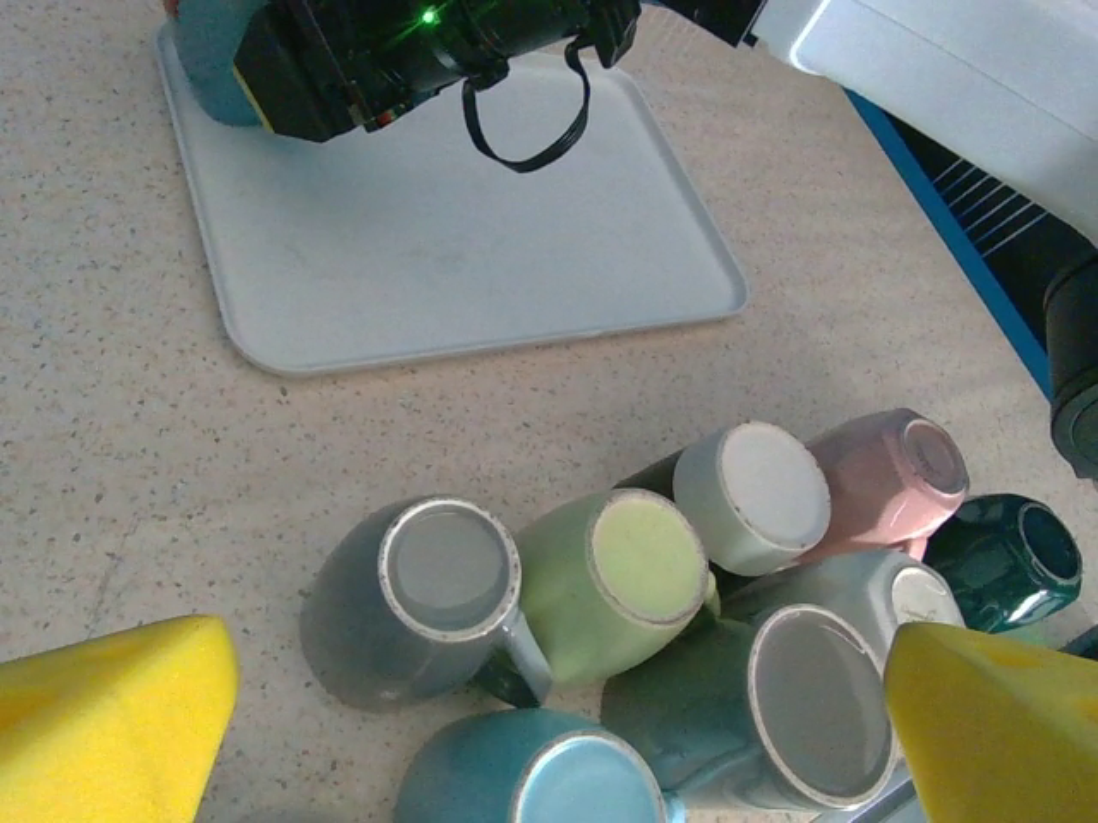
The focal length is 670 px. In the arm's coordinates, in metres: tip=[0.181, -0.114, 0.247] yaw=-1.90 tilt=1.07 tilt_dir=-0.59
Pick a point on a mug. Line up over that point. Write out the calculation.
Mug: at (414, 600)
Spot straight below the gripper: (321, 750)
Error right in the image ≈ 0.010 m
Error up in the image ≈ 0.040 m
Image right, in the arm's axes = (cos(yaw), sin(yaw)) = (cos(-1.90), sin(-1.90)) = (-0.323, -0.946)
Image up, in the arm's axes = (-sin(yaw), cos(yaw)) = (0.946, -0.323)
Move = error right × image right + error up × image up = 0.010 × (-0.323, -0.946) + 0.040 × (0.946, -0.323) = (0.035, -0.022) m
New position = tip + move = (0.181, -0.114) + (0.035, -0.022) = (0.216, -0.136) m
Length of the move = √(0.035² + (-0.022)²) = 0.041 m
Lined up before the move (within 0.02 m)? 0.041 ≥ 0.02, so no
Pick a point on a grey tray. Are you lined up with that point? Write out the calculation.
Grey tray: at (386, 247)
Spot straight below the gripper: (321, 750)
Error right in the image ≈ -0.012 m (measured parallel to the ground, though from here the point appears right of the landing spot)
Error up in the image ≈ 0.277 m
Image right, in the arm's axes = (cos(yaw), sin(yaw)) = (cos(-1.90), sin(-1.90)) = (-0.323, -0.946)
Image up, in the arm's axes = (-sin(yaw), cos(yaw)) = (0.946, -0.323)
Move = error right × image right + error up × image up = -0.012 × (-0.323, -0.946) + 0.277 × (0.946, -0.323) = (0.266, -0.078) m
New position = tip + move = (0.181, -0.114) + (0.266, -0.078) = (0.447, -0.192) m
Length of the move = √(0.266² + (-0.078)²) = 0.277 m
Lined up (within 0.02 m)? 0.277 ≥ 0.02, so no
